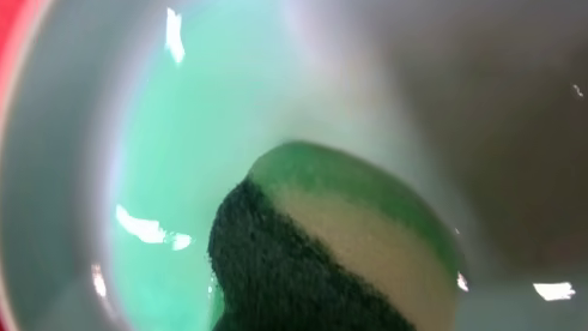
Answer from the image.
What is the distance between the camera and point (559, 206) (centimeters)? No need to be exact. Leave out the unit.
9
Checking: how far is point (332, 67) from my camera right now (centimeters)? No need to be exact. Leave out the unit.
7
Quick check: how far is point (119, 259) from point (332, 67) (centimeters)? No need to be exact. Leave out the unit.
6
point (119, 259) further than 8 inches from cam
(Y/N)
N
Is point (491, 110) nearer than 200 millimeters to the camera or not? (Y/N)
Y
